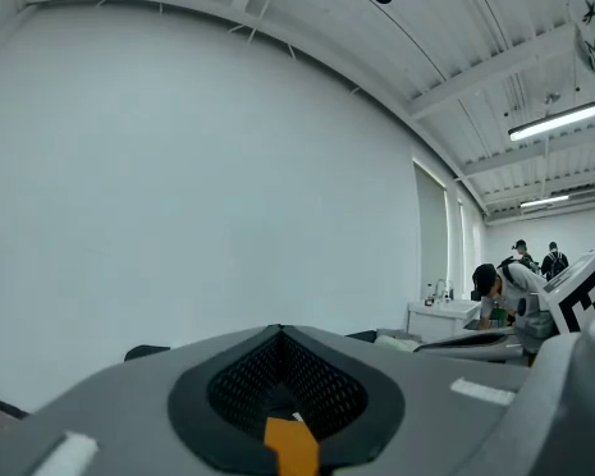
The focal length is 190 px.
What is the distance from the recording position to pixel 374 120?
1.650m

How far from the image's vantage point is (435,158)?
96.90 inches

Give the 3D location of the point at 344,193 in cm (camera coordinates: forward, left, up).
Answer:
(127.0, -32.0, 29.6)

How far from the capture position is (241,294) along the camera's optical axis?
0.845m

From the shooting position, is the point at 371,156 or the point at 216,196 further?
the point at 371,156

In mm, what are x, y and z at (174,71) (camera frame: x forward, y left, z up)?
(744, 667, 937)

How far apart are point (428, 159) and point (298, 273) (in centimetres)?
251.8

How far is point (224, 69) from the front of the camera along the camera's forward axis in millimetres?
908

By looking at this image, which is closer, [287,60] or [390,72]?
[287,60]

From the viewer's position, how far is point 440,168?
2536mm

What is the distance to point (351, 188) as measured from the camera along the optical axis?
131.3 cm

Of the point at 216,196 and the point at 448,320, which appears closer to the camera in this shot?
the point at 216,196

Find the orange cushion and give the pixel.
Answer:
(292, 452)

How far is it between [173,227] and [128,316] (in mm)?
417

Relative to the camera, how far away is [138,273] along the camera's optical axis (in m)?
0.625

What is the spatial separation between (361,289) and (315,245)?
47.7 cm

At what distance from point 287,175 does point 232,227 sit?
0.431 meters

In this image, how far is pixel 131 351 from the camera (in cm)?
55.5
